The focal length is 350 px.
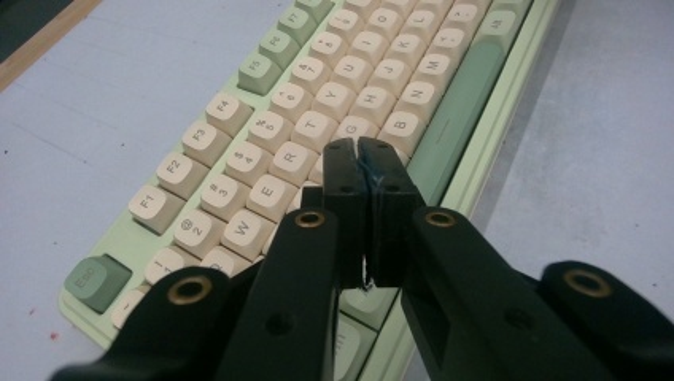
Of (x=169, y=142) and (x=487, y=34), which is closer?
(x=487, y=34)

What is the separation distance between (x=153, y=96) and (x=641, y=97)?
293mm

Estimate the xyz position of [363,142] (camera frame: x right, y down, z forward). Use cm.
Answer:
(0.8, -1.6, 11.0)

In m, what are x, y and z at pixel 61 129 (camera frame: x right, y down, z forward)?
(-0.206, -0.046, 0.255)

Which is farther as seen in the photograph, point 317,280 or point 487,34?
point 487,34

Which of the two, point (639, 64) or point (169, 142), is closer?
point (639, 64)

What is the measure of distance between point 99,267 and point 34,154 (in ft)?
0.567

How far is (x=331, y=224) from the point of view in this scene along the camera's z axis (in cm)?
7.7

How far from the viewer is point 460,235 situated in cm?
7.2

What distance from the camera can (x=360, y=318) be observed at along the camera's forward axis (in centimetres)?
12.0

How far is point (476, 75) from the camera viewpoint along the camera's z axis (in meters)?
0.157

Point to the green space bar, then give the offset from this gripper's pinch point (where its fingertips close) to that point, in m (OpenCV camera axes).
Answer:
(455, 111), offset (0.046, -0.030, 0.041)

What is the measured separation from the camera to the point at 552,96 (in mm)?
175

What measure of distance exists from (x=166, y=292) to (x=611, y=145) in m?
0.186

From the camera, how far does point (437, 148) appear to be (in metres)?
0.142

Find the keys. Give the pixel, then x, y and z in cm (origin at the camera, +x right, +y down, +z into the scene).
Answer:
(317, 126), at (-0.9, -3.0, 15.9)

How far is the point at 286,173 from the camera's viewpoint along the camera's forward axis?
5.95 inches

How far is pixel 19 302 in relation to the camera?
0.617 feet

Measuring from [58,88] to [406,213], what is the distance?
1.081 feet
